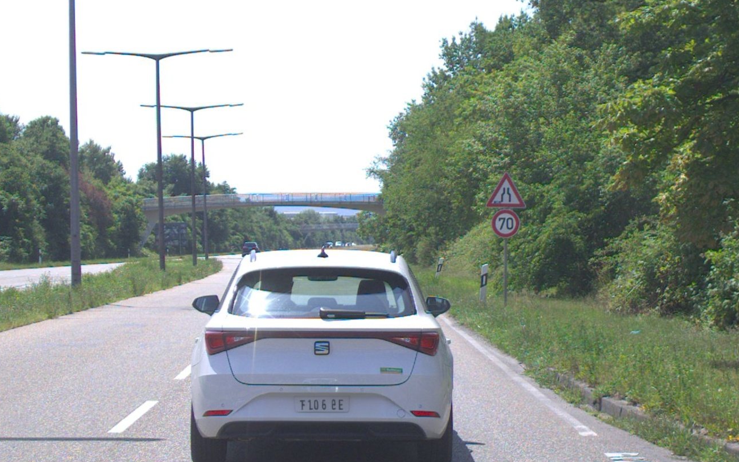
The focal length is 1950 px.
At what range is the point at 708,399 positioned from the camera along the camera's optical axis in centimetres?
1541

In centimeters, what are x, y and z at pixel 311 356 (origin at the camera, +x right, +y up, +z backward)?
(-34, -75, -1161)

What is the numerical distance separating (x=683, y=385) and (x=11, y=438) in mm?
6015

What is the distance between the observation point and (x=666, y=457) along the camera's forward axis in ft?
45.8

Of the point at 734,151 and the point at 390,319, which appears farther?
the point at 734,151

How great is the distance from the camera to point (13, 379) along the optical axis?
2145cm

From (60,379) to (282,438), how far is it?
10125mm

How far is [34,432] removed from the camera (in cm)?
1548

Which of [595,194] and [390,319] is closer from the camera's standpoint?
[390,319]

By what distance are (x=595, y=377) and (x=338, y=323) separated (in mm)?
8461

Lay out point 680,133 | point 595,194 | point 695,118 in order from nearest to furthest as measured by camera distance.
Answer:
point 695,118 < point 680,133 < point 595,194

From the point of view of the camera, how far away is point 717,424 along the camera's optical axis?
1447 centimetres

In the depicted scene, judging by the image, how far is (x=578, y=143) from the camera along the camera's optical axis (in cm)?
5193

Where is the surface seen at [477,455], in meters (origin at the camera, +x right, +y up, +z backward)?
(0.78, -1.60, -14.02)

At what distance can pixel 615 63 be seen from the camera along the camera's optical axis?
53002 millimetres

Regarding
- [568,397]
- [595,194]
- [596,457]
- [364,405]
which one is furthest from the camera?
[595,194]

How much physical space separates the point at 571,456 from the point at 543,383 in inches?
283

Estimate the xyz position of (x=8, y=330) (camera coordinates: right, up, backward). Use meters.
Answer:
(-5.80, -1.59, -31.32)

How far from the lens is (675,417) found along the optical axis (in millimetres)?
15057

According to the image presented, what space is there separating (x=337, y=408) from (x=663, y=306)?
2759 cm

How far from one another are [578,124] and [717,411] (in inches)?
1381

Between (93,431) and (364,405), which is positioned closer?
(364,405)

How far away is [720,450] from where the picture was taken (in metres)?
13.8
